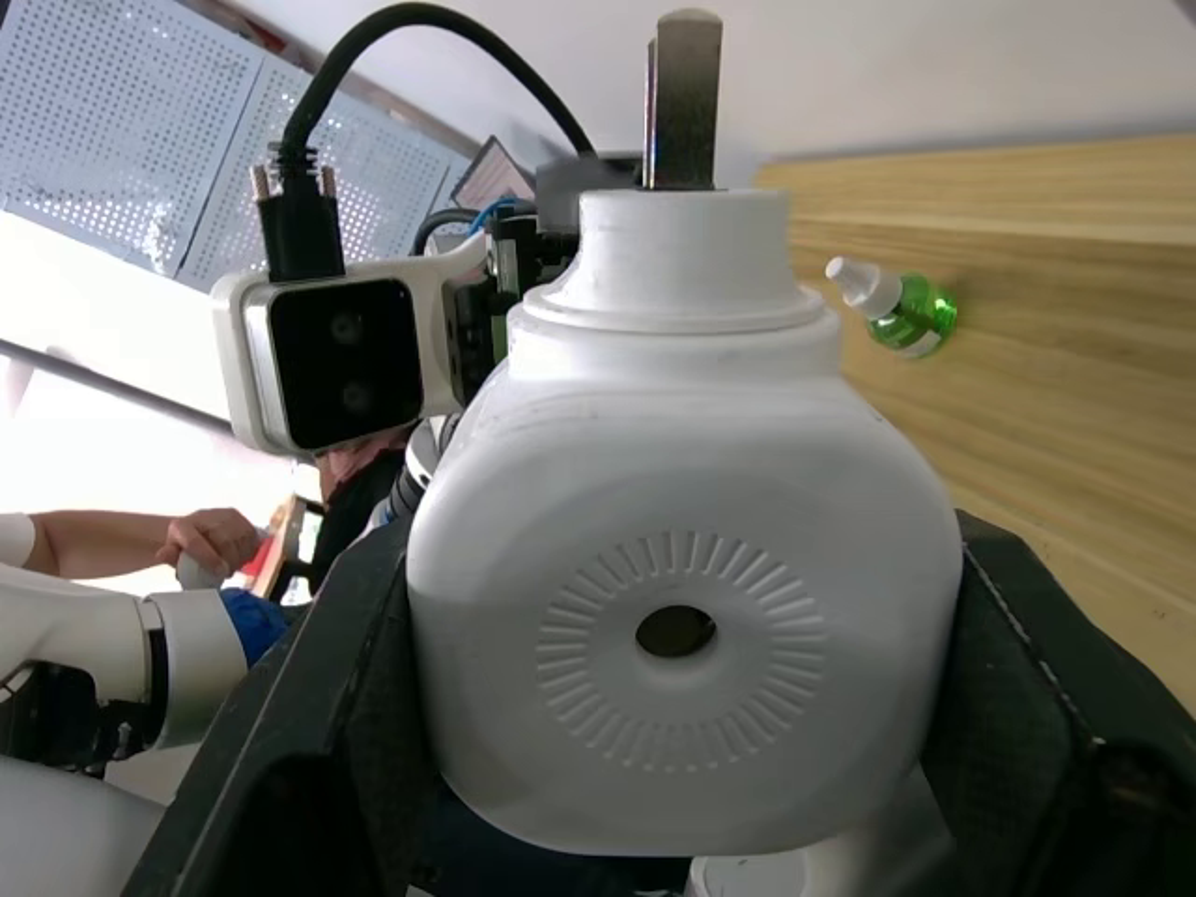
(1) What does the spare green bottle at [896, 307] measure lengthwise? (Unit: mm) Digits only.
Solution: 79
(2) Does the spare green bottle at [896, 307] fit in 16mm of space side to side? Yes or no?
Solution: no
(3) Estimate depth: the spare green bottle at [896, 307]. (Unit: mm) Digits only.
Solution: 402
